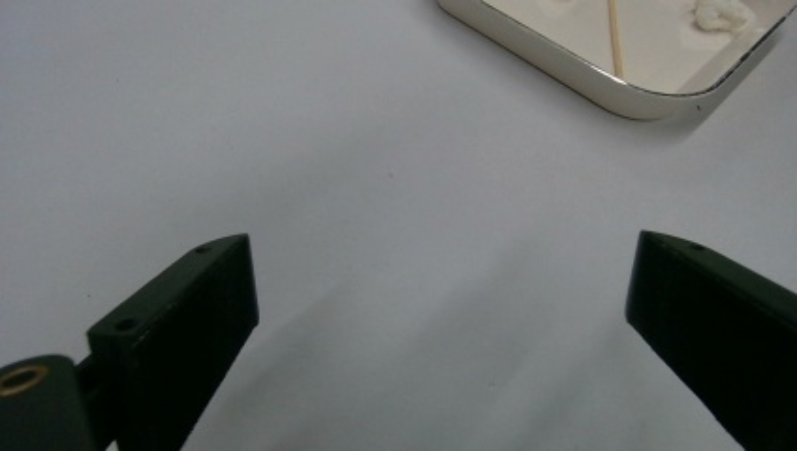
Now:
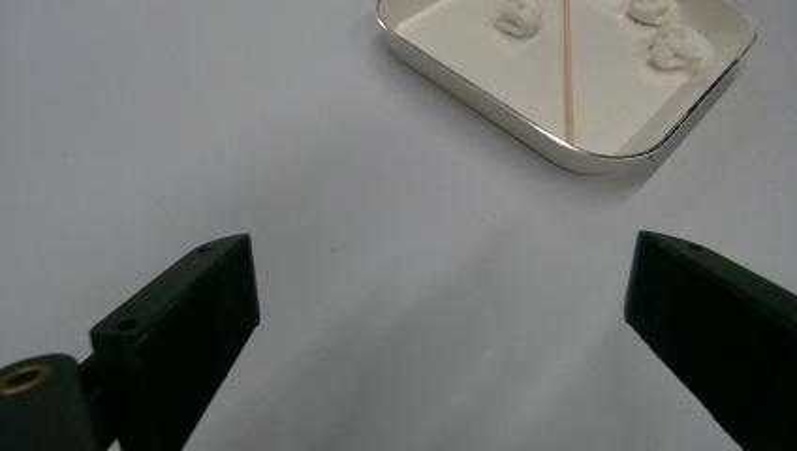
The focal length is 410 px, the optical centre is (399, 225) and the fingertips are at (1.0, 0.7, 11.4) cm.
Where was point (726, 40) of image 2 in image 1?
[763, 8]
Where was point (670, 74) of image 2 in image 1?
[713, 35]
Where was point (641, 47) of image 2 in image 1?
[684, 10]
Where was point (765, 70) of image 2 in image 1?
out of view
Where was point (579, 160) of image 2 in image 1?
[630, 99]
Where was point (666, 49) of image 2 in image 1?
[711, 9]
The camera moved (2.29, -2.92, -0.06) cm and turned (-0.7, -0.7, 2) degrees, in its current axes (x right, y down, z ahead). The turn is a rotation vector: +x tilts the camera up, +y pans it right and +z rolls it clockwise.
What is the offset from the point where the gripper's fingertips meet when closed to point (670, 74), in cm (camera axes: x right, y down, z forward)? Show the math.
In image 1: (713, 35)
Lens distortion: small
With the camera's turn undone = (713, 35) rotated by (0.7, 0.7, -2) degrees = (716, 16)
Shift in y = 16 - 74 = -58 px
Pixels from centre = 16 - 225 = -209 px
Depth = (focal length × move down - pixels from centre × move ahead) / shift = (410 × (-2.92) - (-209) × (-0.06)) / (-58) = (-1197.2 - 12.54) / (-58) = -1209.74 / (-58) = 20.9 cm
Right of the camera ≈ 14.0 cm
Down from the camera ≈ -7.8 cm
From the fingertips = (right, down, depth) - fingertips = (14.0, -7.8, 20.9) - (1.0, 0.7, 11.4) = (13.0, -8.5, 9.5) cm
Is that point where the fingertips would close? no
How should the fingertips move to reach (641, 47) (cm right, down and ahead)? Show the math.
In image 1: (684, 10)
Lens distortion: small
With the camera's turn undone = (684, 10) rotated by (0.7, 0.7, -2) degrees = (686, -8)
Shift in y = -8 - 47 = -55 px
Pixels from centre = -8 - 225 = -233 px
Depth = (focal length × move down - pixels from centre × move ahead) / shift = (410 × (-2.92) - (-233) × (-0.06)) / (-55) = (-1197.2 - 13.98) / (-55) = -1211.18 / (-55) = 22.0 cm
Right of the camera ≈ 13.2 cm
Down from the camera ≈ -9.7 cm
From the fingertips = (right, down, depth) - fingertips = (13.2, -9.7, 22.0) - (1.0, 0.7, 11.4) = (12.2, -10.4, 10.6) cm
Is that point where the fingertips would close? no
